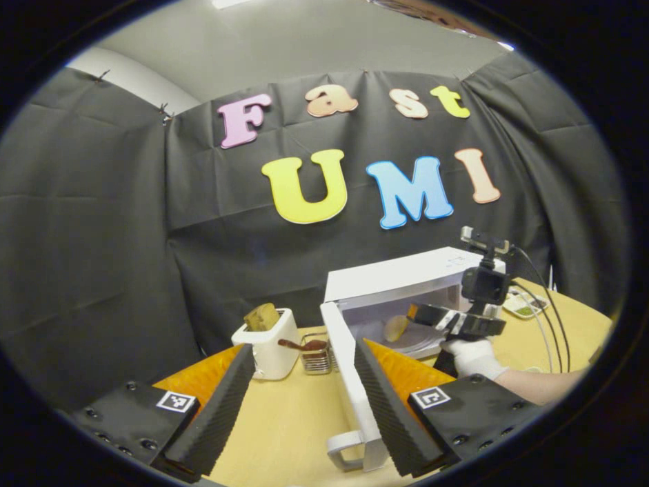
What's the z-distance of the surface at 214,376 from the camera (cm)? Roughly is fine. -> about 9 centimeters
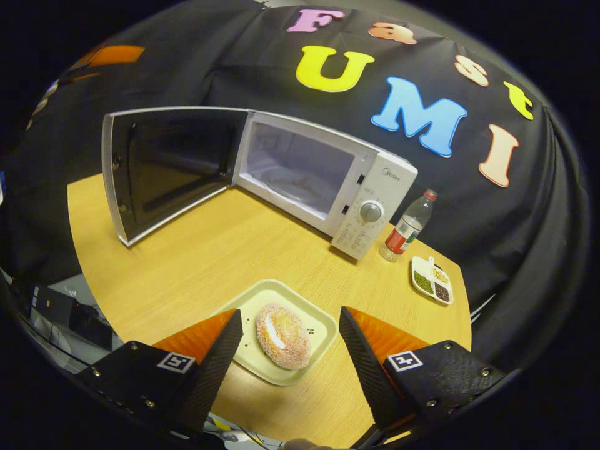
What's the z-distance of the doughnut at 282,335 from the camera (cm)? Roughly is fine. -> about 19 centimeters
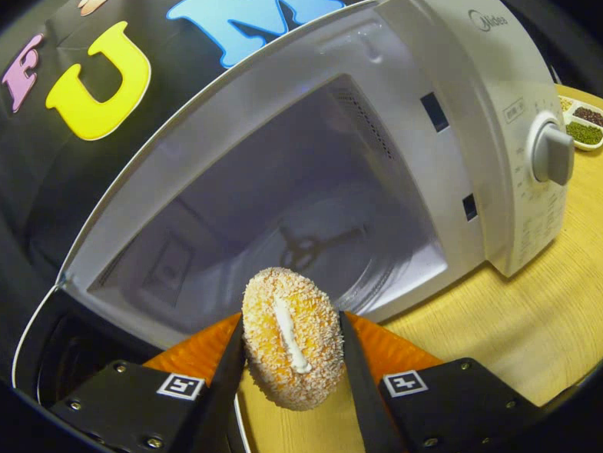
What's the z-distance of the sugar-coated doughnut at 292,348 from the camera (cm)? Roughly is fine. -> about 10 centimeters
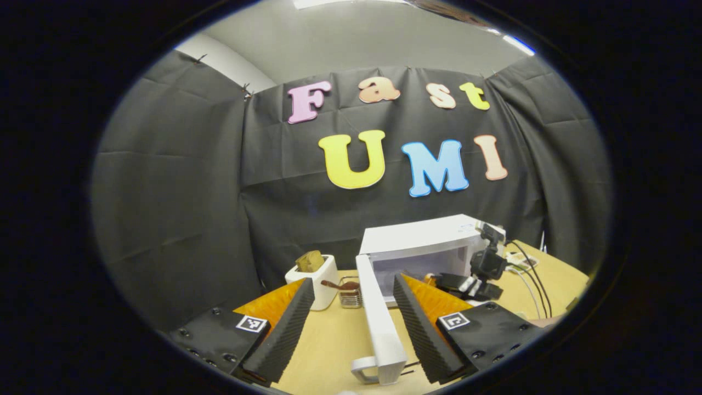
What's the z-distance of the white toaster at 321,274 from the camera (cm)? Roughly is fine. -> about 51 centimeters
